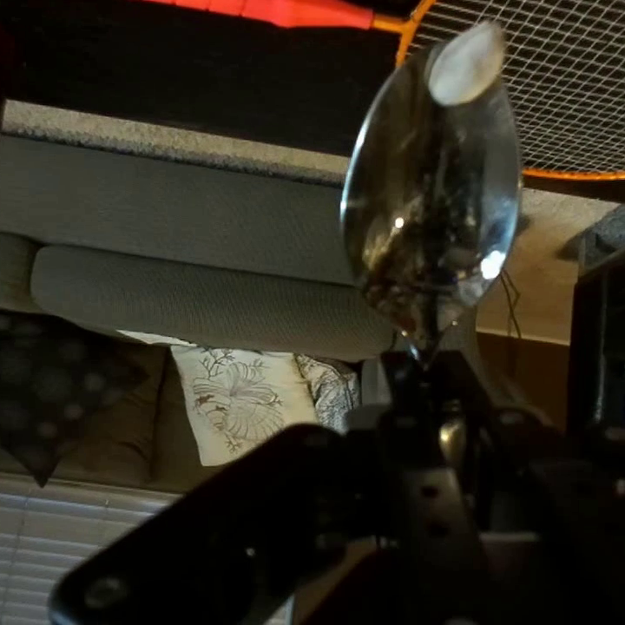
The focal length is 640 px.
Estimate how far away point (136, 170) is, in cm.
140.3
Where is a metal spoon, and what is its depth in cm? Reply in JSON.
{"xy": [437, 191], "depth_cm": 15.0}
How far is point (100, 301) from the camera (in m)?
1.417
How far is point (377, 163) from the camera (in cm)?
15.3
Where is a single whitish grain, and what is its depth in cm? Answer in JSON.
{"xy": [468, 65], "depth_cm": 13.9}
